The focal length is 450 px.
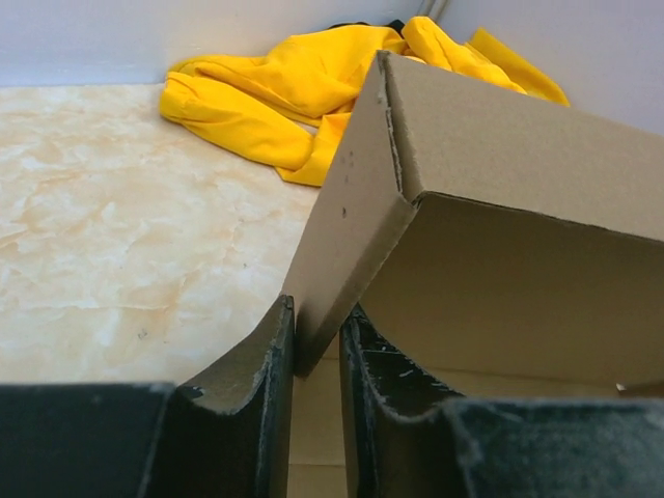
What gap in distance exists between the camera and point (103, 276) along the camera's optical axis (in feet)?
0.844

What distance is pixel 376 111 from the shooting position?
0.375 feet

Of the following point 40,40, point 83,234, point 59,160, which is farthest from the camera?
point 40,40

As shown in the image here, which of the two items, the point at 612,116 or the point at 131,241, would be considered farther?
the point at 612,116

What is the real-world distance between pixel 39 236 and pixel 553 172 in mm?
275

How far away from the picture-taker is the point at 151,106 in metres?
0.408

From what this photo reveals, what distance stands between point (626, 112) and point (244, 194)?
1.755ft

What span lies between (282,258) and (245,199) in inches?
2.64

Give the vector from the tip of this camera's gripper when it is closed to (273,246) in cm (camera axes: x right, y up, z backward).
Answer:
(-3.8, 2.1, -18.3)

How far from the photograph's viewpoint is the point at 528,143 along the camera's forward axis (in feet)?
0.376

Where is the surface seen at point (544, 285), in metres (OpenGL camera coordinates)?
(0.086, -0.015, -0.185)

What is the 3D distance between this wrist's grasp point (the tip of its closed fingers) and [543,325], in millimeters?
120

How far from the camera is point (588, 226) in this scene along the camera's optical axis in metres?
0.102

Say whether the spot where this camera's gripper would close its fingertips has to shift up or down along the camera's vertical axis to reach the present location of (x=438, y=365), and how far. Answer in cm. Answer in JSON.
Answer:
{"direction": "down", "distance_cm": 4.1}

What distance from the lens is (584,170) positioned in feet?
0.377

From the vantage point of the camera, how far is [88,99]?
380mm

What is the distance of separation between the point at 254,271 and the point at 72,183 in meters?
0.141

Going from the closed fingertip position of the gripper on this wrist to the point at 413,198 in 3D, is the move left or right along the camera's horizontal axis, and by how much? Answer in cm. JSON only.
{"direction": "right", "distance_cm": 2.1}

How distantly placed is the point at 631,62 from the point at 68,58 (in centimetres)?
65.3

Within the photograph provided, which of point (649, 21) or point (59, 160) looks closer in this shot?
point (59, 160)

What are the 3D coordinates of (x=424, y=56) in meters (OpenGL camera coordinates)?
(0.106, 0.221, -0.517)

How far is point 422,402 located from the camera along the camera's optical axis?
6.8cm

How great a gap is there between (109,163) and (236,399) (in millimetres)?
318

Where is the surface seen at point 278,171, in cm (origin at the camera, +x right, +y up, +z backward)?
(-4.8, 7.0, -40.3)

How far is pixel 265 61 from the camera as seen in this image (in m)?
0.471

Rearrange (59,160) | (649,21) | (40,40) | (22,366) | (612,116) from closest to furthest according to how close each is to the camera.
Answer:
(22,366) → (59,160) → (40,40) → (649,21) → (612,116)
